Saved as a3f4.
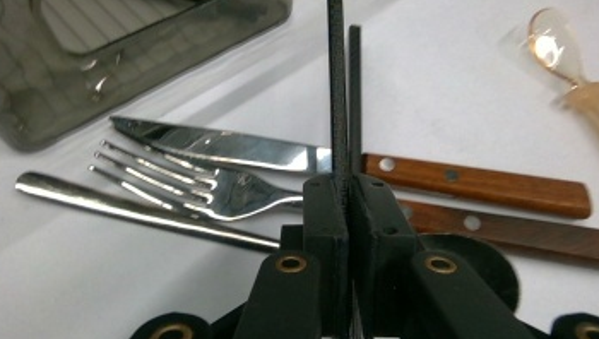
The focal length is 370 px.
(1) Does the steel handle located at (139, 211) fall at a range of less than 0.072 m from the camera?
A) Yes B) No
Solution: B
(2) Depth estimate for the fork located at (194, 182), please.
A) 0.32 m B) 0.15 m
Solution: B
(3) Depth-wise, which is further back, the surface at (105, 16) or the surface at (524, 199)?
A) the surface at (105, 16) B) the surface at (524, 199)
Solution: A
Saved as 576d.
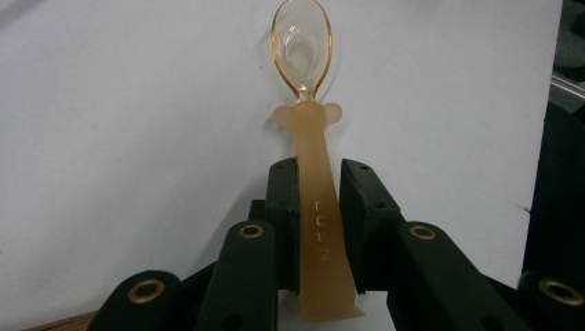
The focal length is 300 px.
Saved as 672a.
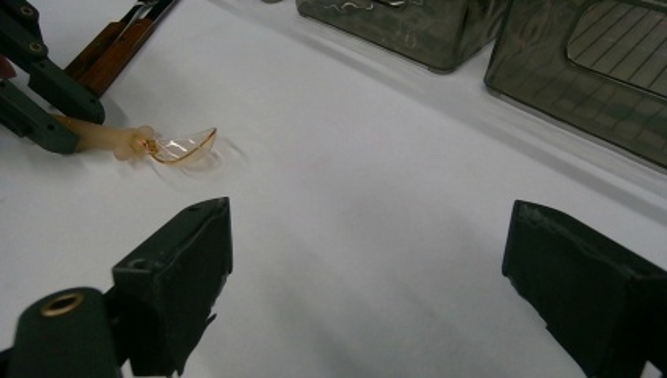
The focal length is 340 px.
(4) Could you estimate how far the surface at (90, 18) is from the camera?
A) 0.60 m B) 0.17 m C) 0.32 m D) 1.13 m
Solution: C
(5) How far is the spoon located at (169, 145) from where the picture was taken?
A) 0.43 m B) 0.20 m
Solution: B
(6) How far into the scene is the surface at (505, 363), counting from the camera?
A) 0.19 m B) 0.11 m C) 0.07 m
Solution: B
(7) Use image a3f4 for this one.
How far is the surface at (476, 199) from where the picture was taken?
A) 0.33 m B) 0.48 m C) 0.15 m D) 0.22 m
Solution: C
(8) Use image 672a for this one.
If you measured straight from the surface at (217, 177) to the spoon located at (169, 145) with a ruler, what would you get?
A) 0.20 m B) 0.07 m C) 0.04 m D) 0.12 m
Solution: C
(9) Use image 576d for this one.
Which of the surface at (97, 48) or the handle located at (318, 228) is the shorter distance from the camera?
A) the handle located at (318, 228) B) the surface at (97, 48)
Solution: A
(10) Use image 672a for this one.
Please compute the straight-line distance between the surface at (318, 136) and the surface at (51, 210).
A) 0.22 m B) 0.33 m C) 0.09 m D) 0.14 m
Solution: D
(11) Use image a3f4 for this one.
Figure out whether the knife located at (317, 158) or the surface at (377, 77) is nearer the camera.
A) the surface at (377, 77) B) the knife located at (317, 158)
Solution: B
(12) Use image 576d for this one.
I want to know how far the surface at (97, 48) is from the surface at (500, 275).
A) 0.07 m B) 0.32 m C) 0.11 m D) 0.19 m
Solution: D
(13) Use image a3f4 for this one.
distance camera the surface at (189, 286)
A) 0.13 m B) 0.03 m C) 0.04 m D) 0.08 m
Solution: A
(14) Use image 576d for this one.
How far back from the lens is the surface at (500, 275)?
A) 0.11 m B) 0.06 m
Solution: A
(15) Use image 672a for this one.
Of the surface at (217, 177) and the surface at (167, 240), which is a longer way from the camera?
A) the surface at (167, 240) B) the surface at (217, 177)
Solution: B
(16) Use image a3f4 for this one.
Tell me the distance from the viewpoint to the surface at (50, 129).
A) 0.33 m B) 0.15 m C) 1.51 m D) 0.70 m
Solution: B
